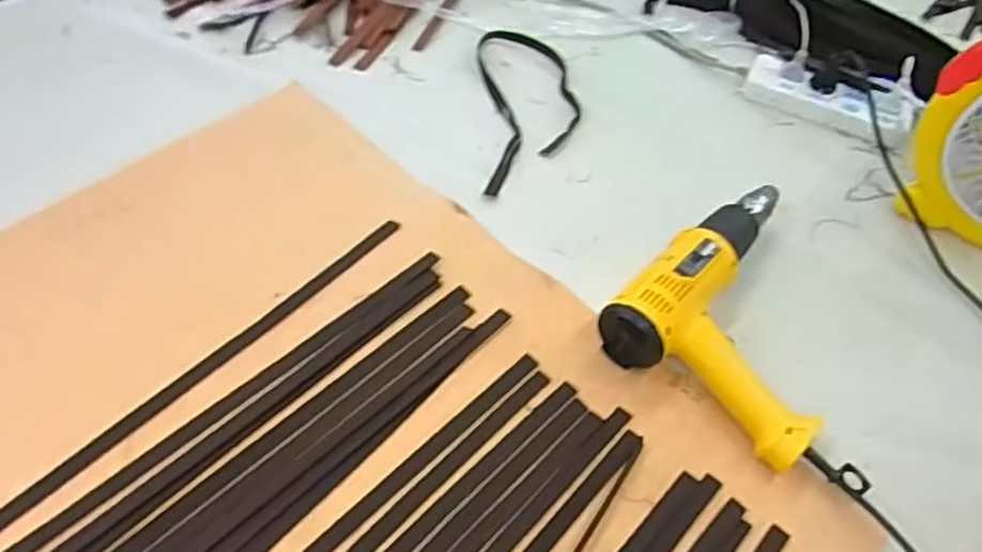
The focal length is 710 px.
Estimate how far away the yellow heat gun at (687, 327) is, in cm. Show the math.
Endpoints: (770, 184), (771, 468)
Actual span ≈ 27.3 cm
Span in the image = sqrt((771 - 770)^2 + (468 - 184)^2) = 284 px
Distance from the camera = focal length * actual span / span in the image = 710 * 27.3 / 284 = 68.2 cm
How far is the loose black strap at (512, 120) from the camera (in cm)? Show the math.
Endpoints: (489, 31), (497, 196)
Actual span ≈ 20.8 cm
Span in the image = sqrt((497 - 489)^2 + (196 - 31)^2) = 165 px
Distance from the camera = focal length * actual span / span in the image = 710 * 20.8 / 165 = 89.5 cm
